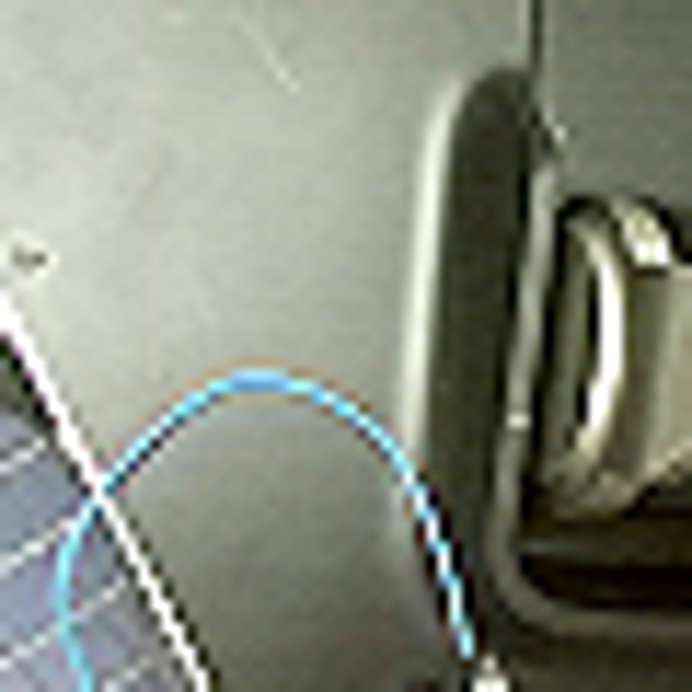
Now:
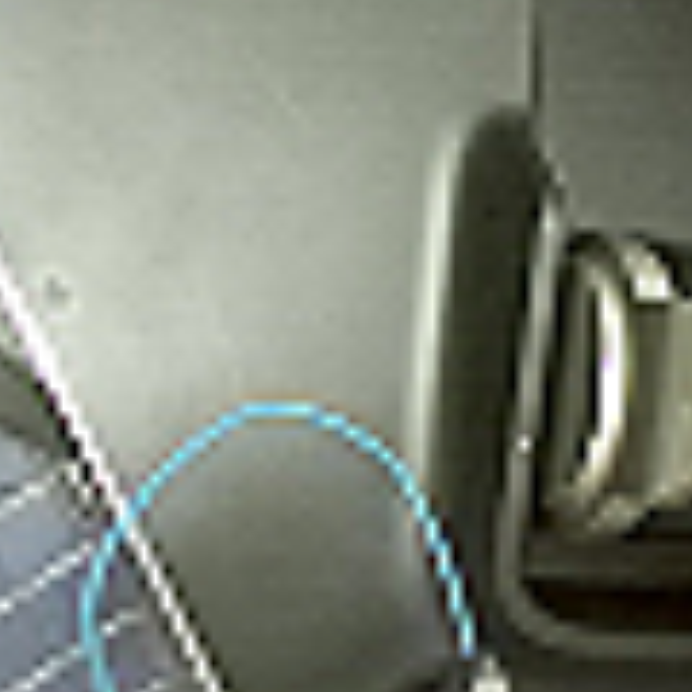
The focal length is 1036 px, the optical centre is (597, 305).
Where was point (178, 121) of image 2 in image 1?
[155, 77]
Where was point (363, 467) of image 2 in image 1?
[351, 441]
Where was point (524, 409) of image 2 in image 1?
[518, 381]
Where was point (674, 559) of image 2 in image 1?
[678, 537]
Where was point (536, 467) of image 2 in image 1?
[530, 442]
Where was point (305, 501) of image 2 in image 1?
[290, 476]
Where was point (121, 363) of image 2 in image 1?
[95, 331]
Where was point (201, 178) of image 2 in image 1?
[180, 138]
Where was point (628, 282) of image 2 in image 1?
[626, 247]
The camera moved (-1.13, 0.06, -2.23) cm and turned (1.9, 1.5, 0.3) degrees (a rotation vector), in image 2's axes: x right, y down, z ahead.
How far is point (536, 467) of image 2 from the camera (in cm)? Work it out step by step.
Match in image 1: (530, 442)
Lens distortion: small
Corrected for the turn = (530, 442) rotated by (-1.9, -1.5, -0.3) degrees = (503, 478)
Disparity in x = 503 - 536 = -33 px
Pixels from centre = 503 - 597 = -94 px
Depth = (focal length * move right - pixels from centre * move ahead) / disparity = (1036 * (-1.13) - (-94) * (-2.23)) / (-33) = (-1170.68 - 209.62) / (-33) = -1380.3 / (-33) = 41.8 cm
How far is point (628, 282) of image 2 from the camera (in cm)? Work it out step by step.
Match in image 1: (626, 247)
Lens distortion: small
Corrected for the turn = (626, 247) rotated by (-1.9, -1.5, -0.3) degrees = (599, 281)
Disparity in x = 599 - 628 = -29 px
Pixels from centre = 599 - 597 = 2 px
Depth = (focal length * move right - pixels from centre * move ahead) / disparity = (1036 * (-1.13) - 2 * (-2.23)) / (-29) = (-1170.68 - (-4.46)) / (-29) = -1166.22 / (-29) = 40.2 cm
